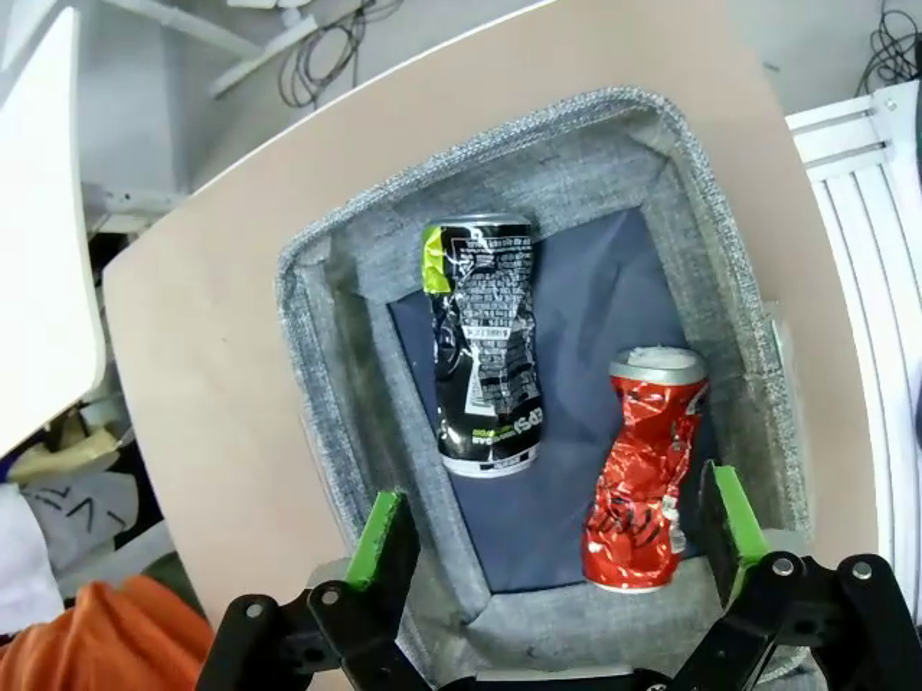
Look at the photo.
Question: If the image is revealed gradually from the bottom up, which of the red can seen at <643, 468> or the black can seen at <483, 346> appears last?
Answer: The black can.

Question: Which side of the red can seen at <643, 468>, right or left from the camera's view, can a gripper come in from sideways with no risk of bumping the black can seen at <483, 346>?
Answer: Right.

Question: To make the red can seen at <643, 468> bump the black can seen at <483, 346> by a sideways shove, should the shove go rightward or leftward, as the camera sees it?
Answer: Leftward.

